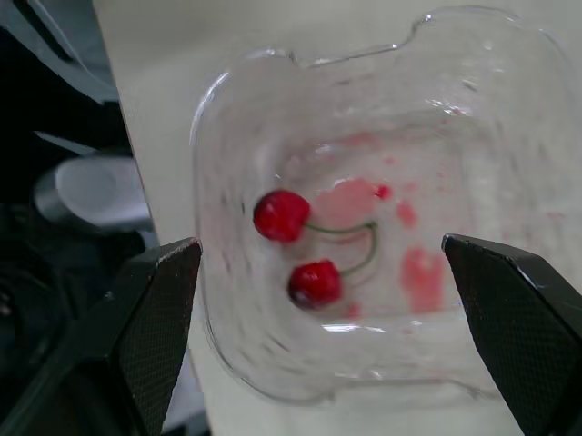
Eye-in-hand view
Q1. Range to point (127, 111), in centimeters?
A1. 24.7cm

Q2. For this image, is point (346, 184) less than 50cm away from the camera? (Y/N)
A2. Y

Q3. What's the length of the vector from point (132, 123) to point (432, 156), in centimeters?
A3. 19.8cm

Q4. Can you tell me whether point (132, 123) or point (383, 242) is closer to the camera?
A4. point (383, 242)

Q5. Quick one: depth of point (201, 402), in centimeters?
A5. 21.7cm

